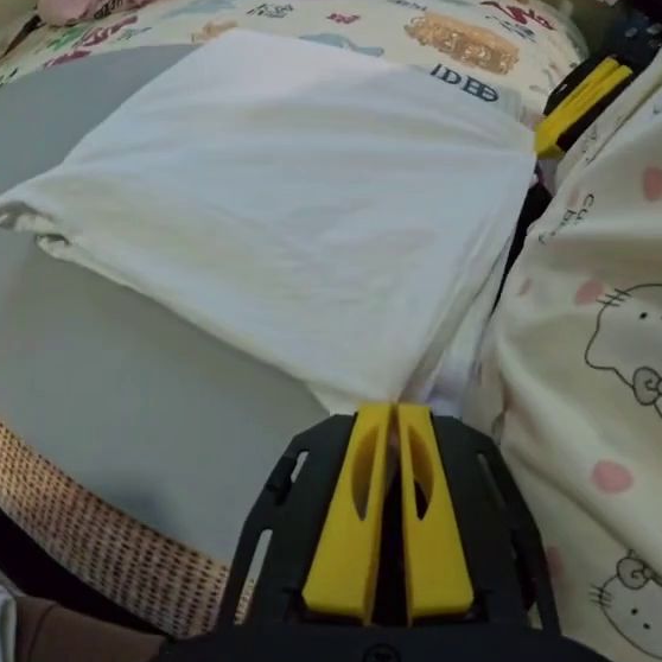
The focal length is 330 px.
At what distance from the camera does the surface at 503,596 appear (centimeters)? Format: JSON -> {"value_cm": 4.5}
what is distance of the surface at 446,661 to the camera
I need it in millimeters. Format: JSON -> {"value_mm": 33}
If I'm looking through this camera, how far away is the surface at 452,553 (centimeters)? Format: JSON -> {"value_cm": 5.8}
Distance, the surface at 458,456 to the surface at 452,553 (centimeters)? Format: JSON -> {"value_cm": 3.1}
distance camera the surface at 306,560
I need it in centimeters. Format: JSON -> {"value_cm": 6.1}
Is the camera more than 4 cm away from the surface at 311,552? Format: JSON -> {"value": true}
